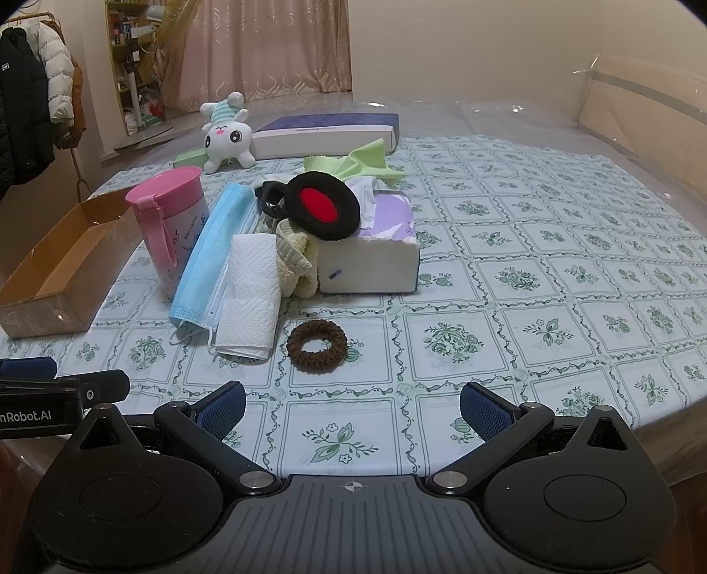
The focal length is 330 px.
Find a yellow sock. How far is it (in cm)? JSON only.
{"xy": [296, 261], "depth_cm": 27.7}
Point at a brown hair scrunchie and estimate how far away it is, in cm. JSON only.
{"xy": [316, 347], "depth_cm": 29.0}
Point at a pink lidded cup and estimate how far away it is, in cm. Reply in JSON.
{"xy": [170, 225], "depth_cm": 29.5}
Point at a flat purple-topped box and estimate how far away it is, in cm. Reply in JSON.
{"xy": [327, 135], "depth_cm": 67.1}
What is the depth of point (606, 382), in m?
0.231
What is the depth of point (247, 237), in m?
0.304
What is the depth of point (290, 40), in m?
1.663
